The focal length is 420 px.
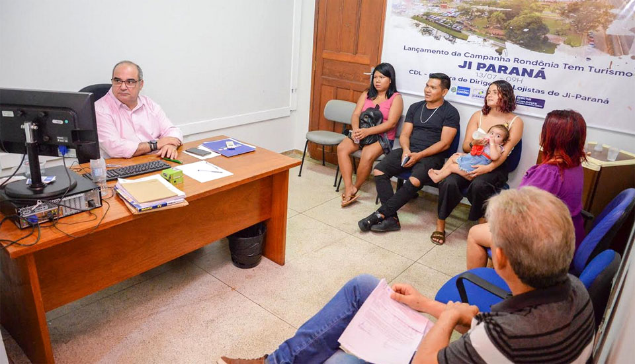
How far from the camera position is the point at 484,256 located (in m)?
2.30

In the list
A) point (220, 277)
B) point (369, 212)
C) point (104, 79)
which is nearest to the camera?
point (220, 277)

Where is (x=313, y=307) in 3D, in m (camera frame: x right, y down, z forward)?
(-0.02, 0.71, 2.39)

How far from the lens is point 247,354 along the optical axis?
2021 mm

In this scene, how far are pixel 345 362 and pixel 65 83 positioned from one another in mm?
2696

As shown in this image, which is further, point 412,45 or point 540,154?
point 412,45

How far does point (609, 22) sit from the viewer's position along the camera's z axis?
9.71 feet

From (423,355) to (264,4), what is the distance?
378 centimetres

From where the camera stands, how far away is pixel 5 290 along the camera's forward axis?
190cm

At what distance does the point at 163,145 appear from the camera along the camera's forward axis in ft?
8.25

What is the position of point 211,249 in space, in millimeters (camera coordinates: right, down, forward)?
(-731, 467, 2920)

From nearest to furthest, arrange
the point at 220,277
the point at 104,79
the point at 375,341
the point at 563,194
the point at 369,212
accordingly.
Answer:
the point at 375,341 → the point at 563,194 → the point at 220,277 → the point at 104,79 → the point at 369,212

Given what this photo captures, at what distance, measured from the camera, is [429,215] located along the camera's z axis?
3.75 meters

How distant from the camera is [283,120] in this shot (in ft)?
15.9

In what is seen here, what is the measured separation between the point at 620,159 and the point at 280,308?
2513 mm

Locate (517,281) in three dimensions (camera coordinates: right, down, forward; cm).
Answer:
(52, 26, 110)

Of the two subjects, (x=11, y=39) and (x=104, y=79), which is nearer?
(x=11, y=39)

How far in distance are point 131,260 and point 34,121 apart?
76 centimetres

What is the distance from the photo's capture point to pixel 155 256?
2148mm

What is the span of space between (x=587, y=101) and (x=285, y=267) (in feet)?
8.32

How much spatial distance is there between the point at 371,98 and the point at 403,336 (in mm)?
2918

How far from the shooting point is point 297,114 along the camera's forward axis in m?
4.98
